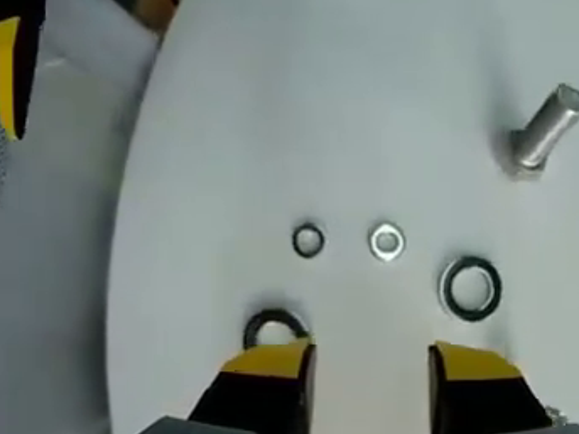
Of the surface at (x=135, y=70) and the surface at (x=61, y=193), the one sitting further away is the surface at (x=135, y=70).
Along the camera's viewing axis, the surface at (x=468, y=151) is 18.9 cm out.
Of the pair the surface at (x=264, y=2) and the surface at (x=232, y=134), the one farther out is the surface at (x=264, y=2).
From the lens, the surface at (x=527, y=56) is about 20.2 cm away.
Looking through the camera, the surface at (x=345, y=401) is about 16.1 cm away.
